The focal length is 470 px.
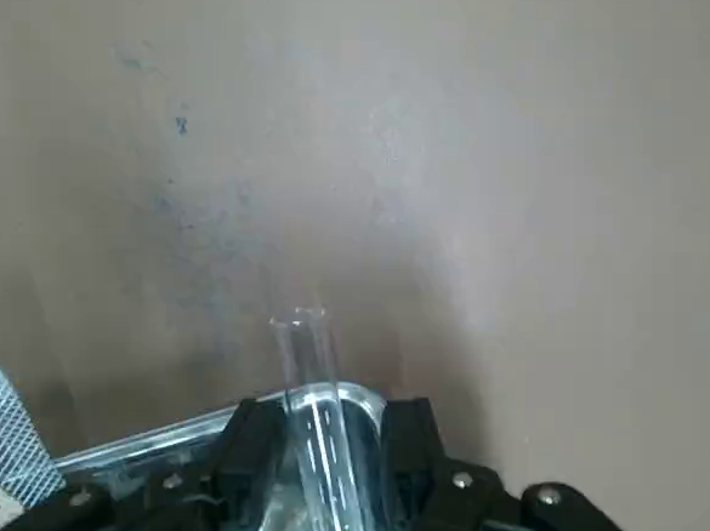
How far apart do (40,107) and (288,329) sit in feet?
0.445

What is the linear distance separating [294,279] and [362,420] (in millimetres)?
61

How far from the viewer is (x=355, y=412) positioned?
17.4cm

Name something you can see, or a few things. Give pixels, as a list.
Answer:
- glass test tube [316,400]

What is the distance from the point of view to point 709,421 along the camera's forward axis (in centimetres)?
18.4

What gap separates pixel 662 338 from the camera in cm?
18.5

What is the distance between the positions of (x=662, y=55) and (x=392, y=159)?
116mm

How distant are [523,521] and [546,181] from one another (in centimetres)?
13.5

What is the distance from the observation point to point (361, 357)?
0.619ft

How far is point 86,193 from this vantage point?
19.3 centimetres

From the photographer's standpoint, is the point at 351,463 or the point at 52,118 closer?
the point at 351,463

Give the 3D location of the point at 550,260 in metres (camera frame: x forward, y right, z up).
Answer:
(0.187, 0.079, 0.002)

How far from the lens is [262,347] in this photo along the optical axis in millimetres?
190

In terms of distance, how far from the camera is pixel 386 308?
7.42 inches

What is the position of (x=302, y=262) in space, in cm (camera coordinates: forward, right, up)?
(19.0, -2.1, 0.1)

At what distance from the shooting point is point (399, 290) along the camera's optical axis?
0.618 feet
